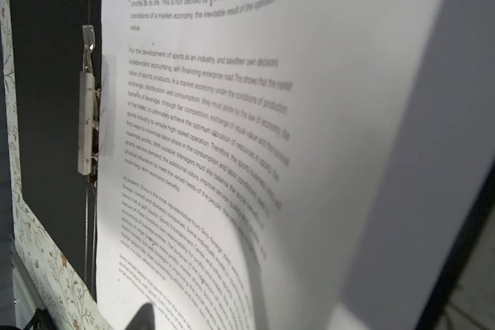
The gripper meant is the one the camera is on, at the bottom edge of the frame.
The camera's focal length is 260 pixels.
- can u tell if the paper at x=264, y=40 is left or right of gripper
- Confirmed: right.
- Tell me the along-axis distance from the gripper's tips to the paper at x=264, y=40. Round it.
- Roughly 2 inches ahead of the tips.
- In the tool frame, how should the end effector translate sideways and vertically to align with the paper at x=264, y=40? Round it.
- Shift 1 inch right and 3 inches up.
